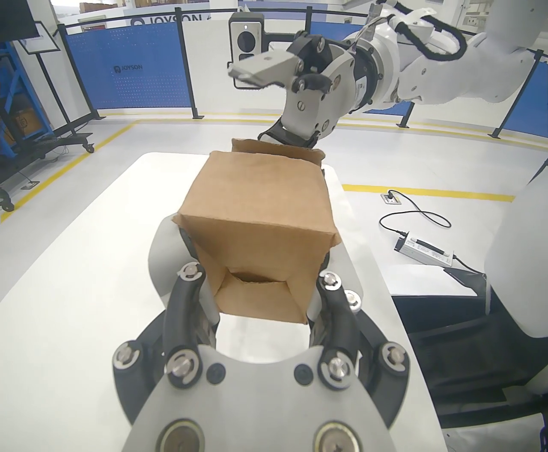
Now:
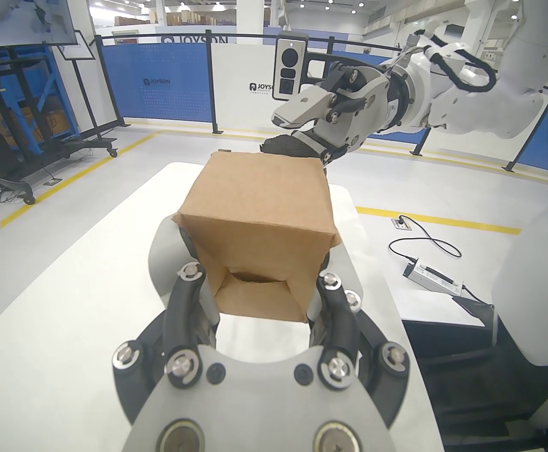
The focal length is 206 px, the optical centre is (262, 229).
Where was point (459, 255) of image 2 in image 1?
[449, 225]
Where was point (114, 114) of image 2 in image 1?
[87, 107]
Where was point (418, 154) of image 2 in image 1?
[405, 126]
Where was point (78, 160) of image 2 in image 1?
[54, 160]
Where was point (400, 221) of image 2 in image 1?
[390, 195]
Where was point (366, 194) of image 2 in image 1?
[354, 172]
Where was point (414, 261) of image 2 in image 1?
[405, 235]
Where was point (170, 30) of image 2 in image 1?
[139, 11]
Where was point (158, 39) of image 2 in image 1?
[127, 22]
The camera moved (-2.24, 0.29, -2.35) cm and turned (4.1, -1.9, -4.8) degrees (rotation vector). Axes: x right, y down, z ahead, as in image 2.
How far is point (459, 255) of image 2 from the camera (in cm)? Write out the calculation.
Same point in image 1: (449, 225)
Lens distortion: too large to triangulate
Depth by eye ≈ 133.1 cm
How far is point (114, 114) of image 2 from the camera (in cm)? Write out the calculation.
Same point in image 1: (87, 107)
Lens distortion: too large to triangulate
Depth by eye ≈ 298.6 cm
